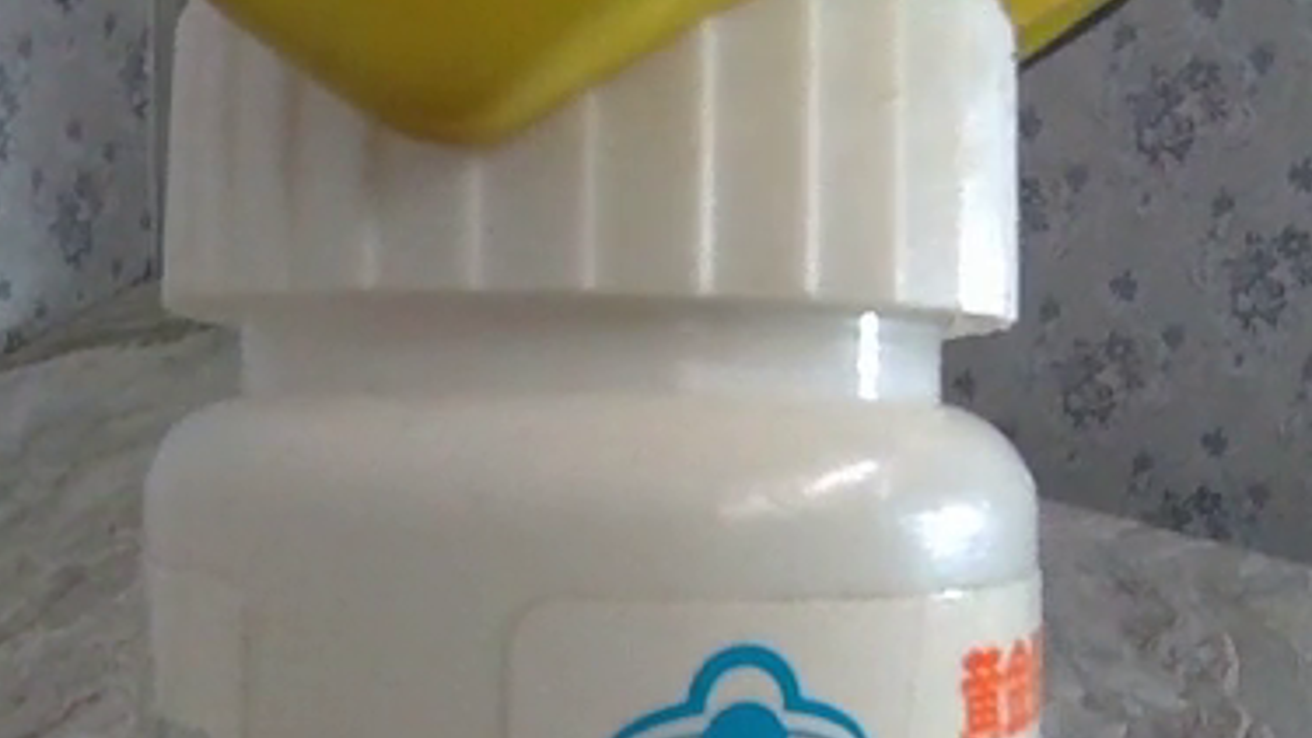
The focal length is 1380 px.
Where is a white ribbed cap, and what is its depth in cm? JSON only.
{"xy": [809, 152], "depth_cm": 5.3}
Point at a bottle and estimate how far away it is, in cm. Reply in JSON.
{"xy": [593, 725], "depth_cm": 4.9}
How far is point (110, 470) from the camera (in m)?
0.540
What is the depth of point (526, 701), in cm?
4.9
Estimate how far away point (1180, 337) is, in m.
0.627
